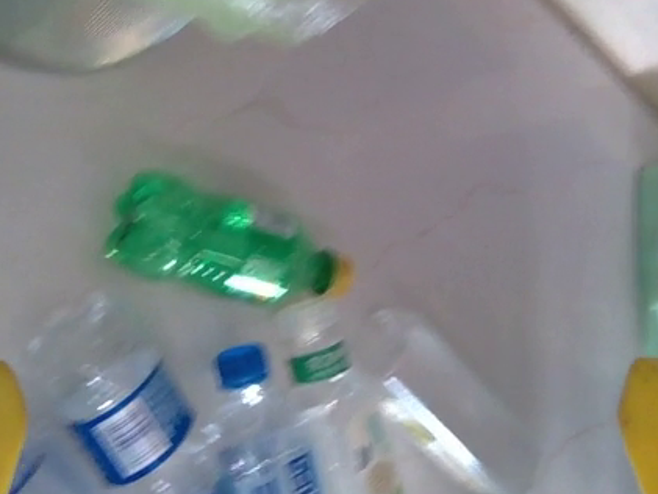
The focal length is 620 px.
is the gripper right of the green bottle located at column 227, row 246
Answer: yes
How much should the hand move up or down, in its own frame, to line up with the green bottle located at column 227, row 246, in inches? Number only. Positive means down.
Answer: 4.9
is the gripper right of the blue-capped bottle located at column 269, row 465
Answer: yes
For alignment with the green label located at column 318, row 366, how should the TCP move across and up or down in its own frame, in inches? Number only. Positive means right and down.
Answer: 0.1, 8.6
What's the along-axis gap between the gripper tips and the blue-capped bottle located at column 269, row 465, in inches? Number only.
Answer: 6.8
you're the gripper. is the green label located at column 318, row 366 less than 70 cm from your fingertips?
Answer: yes
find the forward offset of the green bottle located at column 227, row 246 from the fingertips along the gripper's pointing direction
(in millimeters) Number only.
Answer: 228
